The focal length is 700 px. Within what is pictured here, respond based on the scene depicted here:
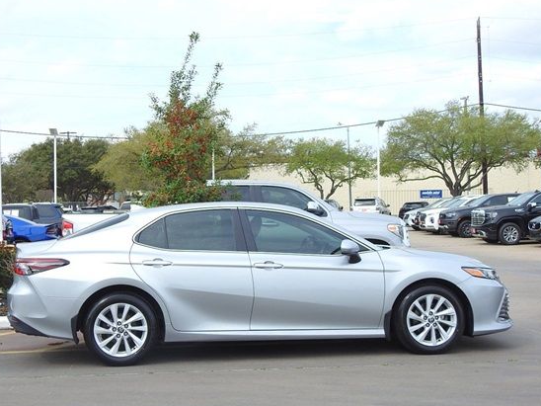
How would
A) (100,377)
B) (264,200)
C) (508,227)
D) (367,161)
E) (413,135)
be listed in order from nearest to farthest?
(100,377), (264,200), (508,227), (413,135), (367,161)

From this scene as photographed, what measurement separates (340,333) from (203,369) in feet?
4.63

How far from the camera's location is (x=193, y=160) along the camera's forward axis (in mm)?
10894

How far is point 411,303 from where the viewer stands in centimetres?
712

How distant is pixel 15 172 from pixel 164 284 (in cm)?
4403

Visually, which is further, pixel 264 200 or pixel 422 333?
pixel 264 200

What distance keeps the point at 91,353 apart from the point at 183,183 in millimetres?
4001

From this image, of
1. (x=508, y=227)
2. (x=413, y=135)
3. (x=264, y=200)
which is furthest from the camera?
(x=413, y=135)

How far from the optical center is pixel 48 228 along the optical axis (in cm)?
1945

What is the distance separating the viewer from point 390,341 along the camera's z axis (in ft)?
25.8

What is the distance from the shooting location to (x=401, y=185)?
63.5 meters

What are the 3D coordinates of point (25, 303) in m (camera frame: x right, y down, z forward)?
(-2.40, 0.99, 6.78)

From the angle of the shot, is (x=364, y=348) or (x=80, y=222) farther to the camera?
(x=80, y=222)

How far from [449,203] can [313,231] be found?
25819 mm

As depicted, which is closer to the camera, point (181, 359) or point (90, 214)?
point (181, 359)

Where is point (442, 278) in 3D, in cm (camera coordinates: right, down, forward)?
(175, 76, 717)

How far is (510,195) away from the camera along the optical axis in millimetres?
26866

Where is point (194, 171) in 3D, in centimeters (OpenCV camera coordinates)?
(-119, -50, 1097)

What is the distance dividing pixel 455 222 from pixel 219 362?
69.6ft

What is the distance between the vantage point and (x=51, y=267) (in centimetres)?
681

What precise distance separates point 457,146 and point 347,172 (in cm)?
1290

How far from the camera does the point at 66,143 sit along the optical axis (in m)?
64.7

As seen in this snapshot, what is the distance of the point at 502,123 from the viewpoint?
44789 millimetres
